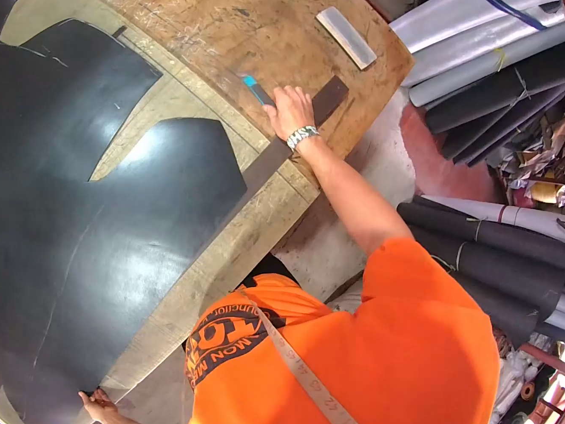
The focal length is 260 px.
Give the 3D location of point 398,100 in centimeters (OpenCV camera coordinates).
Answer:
(85.4, -77.2, 161.7)

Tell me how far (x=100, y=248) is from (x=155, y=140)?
0.247 meters

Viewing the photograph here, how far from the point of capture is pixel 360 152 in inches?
60.48

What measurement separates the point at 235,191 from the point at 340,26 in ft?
1.632

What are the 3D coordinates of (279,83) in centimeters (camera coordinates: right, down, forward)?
(0.1, -28.1, 52.6)

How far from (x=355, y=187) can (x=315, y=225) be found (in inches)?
42.27

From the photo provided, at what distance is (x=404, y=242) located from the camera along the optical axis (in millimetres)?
320

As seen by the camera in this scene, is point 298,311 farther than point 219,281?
No

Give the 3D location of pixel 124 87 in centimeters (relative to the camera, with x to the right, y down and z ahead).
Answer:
(-30.3, -24.9, 40.3)

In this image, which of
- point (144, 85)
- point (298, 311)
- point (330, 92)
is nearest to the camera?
point (298, 311)

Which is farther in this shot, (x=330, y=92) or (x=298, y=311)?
(x=330, y=92)

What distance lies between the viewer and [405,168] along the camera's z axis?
168.8 centimetres

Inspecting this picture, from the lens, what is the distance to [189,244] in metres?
0.488

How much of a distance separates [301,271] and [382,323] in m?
1.322

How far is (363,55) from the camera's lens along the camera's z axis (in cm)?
55.6

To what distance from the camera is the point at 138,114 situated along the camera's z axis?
422 millimetres

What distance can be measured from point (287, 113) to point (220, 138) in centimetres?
13.9

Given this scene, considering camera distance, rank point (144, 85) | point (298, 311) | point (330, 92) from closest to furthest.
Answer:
point (298, 311) → point (144, 85) → point (330, 92)

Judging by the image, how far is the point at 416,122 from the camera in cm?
164.9

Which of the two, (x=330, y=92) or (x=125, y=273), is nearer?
(x=125, y=273)

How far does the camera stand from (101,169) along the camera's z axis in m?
0.414

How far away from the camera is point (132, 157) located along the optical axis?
0.432 meters

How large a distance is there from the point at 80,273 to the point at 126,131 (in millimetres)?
316
